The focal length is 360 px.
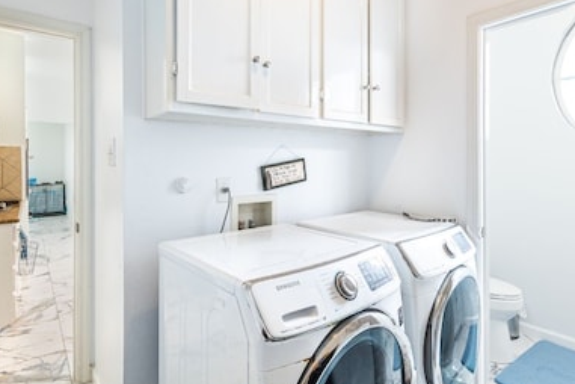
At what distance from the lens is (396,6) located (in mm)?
1996

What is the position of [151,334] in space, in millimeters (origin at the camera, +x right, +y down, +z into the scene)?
(-562, 589, 1554)

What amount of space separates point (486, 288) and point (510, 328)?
868mm

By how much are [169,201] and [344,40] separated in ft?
3.72

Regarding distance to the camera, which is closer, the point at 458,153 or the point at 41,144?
the point at 458,153

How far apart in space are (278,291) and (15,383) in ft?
6.79

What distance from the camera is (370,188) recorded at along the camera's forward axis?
237 centimetres

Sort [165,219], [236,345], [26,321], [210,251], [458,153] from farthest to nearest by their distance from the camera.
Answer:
[26,321]
[458,153]
[165,219]
[210,251]
[236,345]

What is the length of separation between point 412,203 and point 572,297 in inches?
52.5

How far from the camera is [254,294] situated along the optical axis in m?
0.93

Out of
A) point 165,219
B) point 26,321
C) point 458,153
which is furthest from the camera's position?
point 26,321

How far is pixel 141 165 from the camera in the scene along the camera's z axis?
1.48m

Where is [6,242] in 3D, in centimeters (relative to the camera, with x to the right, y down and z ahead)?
(-205, 36, 272)

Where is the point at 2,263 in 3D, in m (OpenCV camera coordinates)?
(-2.06, 0.51, 2.70)

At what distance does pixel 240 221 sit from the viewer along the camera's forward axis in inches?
70.2

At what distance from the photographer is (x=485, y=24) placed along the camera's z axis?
172cm

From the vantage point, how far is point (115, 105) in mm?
1534

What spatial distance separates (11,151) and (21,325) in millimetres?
1981

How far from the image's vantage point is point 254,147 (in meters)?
1.80

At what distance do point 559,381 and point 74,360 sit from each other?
8.99 ft

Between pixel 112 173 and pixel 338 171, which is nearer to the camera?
pixel 112 173

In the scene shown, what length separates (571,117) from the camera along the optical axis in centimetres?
237
